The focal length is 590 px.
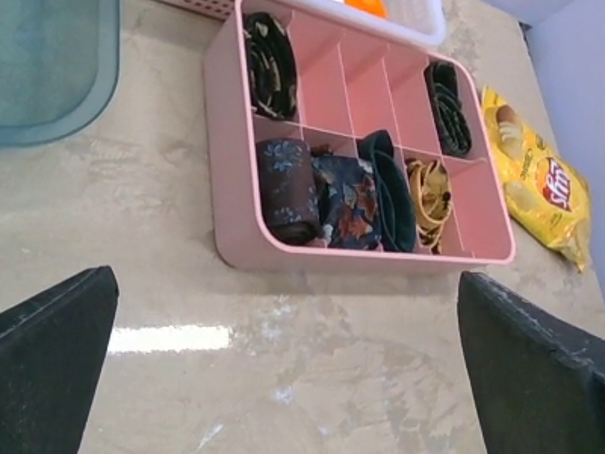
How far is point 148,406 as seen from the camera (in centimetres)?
42.2

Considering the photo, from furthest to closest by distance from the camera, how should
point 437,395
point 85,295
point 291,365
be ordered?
point 437,395 → point 291,365 → point 85,295

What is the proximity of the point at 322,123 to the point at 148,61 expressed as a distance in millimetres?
173

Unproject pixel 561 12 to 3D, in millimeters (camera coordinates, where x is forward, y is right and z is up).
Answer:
(962, 441, 363)

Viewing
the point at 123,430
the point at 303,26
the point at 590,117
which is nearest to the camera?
the point at 123,430

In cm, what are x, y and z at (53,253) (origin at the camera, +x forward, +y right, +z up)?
(41.6, -17.3, -1.8)

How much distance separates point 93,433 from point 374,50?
0.426m

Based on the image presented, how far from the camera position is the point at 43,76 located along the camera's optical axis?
0.450 metres

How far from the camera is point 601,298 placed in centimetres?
82.8

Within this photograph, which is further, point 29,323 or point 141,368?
point 141,368

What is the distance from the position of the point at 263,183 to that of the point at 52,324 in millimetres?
329

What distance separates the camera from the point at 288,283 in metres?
0.523

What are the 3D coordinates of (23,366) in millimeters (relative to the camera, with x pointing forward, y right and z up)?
(104, -48, -24)

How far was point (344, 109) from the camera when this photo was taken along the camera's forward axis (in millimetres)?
549

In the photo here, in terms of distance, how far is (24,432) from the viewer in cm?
10.5

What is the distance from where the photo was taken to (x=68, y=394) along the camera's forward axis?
0.404 ft

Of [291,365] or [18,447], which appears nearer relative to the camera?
[18,447]

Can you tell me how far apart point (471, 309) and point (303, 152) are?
1.062 ft

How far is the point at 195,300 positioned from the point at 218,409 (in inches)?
3.27

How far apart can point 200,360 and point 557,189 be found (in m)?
0.557

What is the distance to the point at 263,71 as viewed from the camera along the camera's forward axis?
519 mm

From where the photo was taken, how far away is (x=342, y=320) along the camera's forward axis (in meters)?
0.546

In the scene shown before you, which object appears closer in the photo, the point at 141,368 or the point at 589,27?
the point at 141,368
